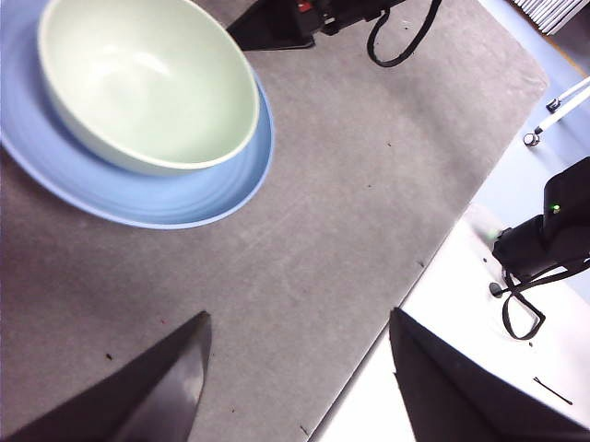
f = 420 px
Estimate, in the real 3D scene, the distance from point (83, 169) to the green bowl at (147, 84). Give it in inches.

about 3.5 in

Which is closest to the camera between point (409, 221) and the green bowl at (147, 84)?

the green bowl at (147, 84)

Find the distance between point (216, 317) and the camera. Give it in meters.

about 0.343 m

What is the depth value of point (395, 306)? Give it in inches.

about 16.8 in

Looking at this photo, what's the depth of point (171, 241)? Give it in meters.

about 0.353 m

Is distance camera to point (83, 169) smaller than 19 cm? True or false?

false

